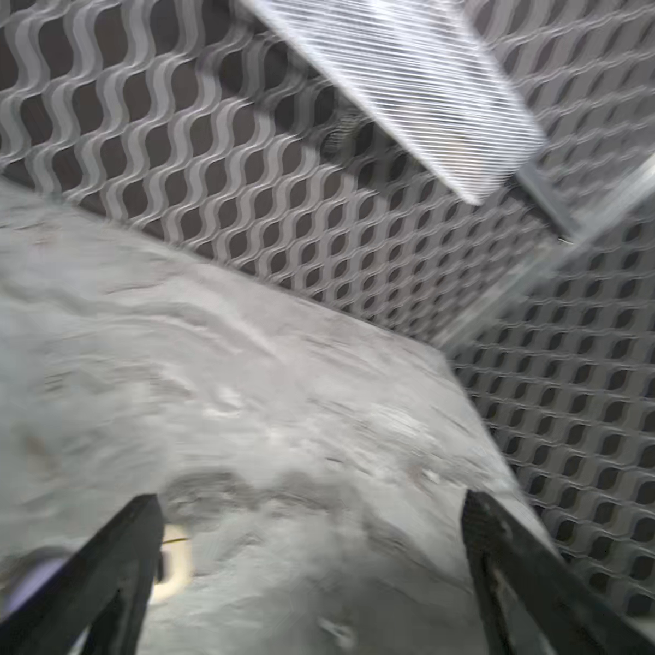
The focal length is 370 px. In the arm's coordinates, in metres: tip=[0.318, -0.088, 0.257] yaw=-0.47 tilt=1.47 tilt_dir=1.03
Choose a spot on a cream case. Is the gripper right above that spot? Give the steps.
Cream case: at (174, 567)
Spot straight below the gripper: below the image
Error right in the image ≈ 0.038 m
Error up in the image ≈ 0.074 m
Image right, in the arm's axes = (cos(yaw), sin(yaw)) = (cos(-0.47), sin(-0.47)) = (0.892, -0.453)
Image up, in the arm's axes = (-sin(yaw), cos(yaw)) = (0.453, 0.892)
Move = error right * image right + error up * image up = 0.038 * (0.892, -0.453) + 0.074 * (0.453, 0.892) = (0.067, 0.049) m
Goal = tip + move = (0.318, -0.088) + (0.067, 0.049) = (0.385, -0.039) m
Length of the move = sqrt(0.067^2 + 0.049^2) = 0.083 m
Lined up (within 0.02 m)? 0.083 >= 0.02, so no
